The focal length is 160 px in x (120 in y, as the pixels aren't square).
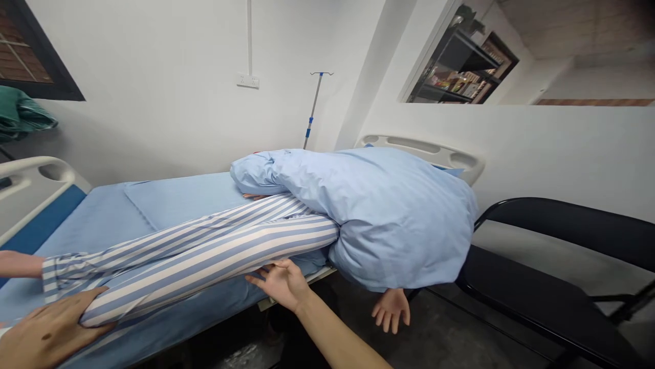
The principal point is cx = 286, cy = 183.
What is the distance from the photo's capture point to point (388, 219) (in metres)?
0.390

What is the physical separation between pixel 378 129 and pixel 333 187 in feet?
4.154

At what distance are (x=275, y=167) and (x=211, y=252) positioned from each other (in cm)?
46.4

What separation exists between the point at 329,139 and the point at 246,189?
1108 mm

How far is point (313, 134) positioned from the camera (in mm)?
1564

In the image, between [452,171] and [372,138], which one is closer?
[452,171]

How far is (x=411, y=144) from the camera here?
1192mm

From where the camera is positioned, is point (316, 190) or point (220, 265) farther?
point (316, 190)

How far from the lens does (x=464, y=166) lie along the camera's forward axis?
103.8 cm

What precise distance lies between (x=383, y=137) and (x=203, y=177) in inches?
58.06

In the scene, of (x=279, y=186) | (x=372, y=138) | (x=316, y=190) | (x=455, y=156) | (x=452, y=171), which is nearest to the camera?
(x=316, y=190)

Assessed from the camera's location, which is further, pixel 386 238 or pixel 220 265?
pixel 386 238

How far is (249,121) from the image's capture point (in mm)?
1482

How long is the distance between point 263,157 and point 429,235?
69.5 centimetres

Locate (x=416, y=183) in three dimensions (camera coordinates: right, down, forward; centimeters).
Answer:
(38.7, -0.1, 47.4)

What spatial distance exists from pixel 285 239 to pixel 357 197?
0.243 metres

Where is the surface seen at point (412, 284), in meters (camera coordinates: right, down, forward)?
(0.299, 0.315, 0.377)

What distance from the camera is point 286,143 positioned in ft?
5.306

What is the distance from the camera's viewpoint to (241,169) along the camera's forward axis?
2.508 feet

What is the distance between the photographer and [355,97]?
49.74 inches

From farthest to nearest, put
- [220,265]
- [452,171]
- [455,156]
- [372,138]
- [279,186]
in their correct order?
1. [372,138]
2. [455,156]
3. [452,171]
4. [279,186]
5. [220,265]

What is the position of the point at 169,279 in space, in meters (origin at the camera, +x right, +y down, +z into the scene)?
(-0.194, 0.209, 0.263)

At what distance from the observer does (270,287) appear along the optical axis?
316 millimetres
